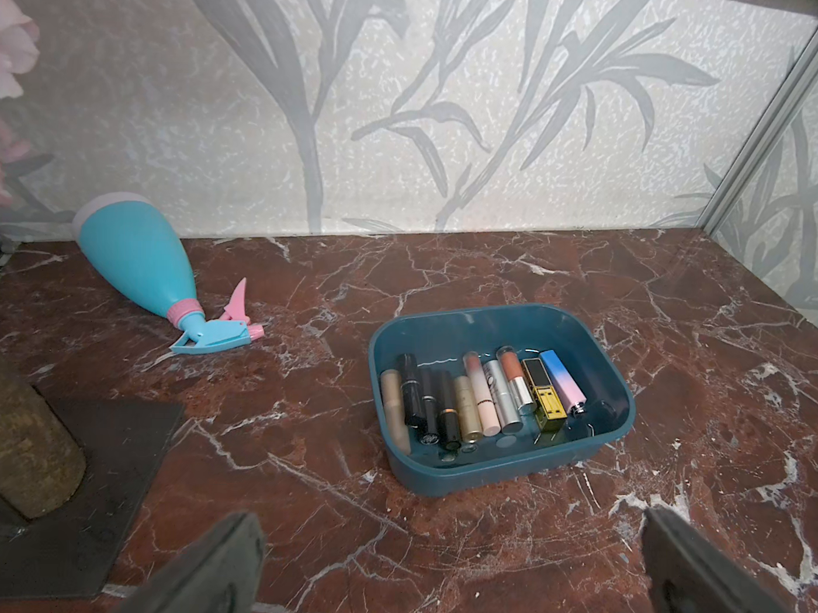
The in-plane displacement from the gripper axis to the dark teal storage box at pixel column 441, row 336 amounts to 1 centimeter left and 13 centimeters down.
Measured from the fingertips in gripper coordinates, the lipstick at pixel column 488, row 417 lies 4 centimeters right, 18 centimeters down and 24 centimeters forward.
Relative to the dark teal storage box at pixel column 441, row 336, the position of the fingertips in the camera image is lower.
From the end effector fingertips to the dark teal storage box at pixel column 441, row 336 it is 34 centimeters.
